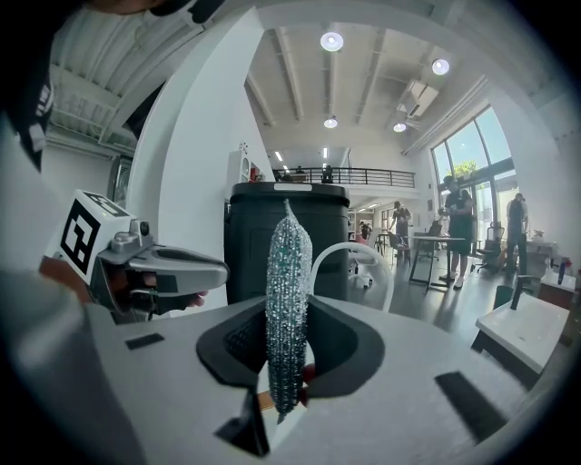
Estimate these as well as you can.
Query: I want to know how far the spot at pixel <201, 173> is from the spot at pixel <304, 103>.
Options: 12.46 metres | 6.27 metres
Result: 6.27 metres
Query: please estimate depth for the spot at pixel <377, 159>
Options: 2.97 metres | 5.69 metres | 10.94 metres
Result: 5.69 metres
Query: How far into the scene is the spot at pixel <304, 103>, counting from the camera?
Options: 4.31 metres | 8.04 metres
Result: 4.31 metres
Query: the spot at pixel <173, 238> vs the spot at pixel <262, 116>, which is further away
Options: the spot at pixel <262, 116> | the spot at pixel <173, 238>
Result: the spot at pixel <262, 116>
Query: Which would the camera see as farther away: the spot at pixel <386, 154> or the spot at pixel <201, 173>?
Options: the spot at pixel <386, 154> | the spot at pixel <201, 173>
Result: the spot at pixel <386, 154>
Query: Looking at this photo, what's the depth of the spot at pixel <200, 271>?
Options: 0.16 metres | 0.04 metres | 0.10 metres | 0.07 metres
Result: 0.10 metres
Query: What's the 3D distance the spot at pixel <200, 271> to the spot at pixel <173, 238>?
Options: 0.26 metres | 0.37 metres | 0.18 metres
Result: 0.26 metres
